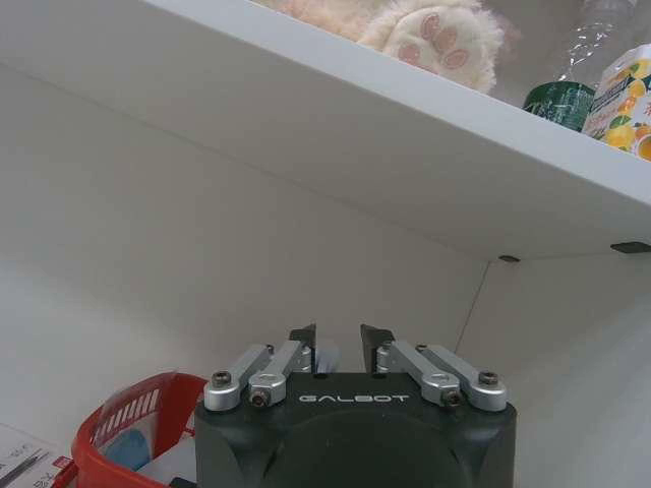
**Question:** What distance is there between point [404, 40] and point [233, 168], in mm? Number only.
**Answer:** 246

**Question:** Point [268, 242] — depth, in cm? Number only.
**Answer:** 39.5

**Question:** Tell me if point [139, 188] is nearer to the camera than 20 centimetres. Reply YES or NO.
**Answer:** NO

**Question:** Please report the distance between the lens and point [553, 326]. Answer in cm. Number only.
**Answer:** 25.8

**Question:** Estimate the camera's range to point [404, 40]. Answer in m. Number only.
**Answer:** 0.190

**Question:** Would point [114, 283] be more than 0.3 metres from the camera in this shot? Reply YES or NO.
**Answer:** YES

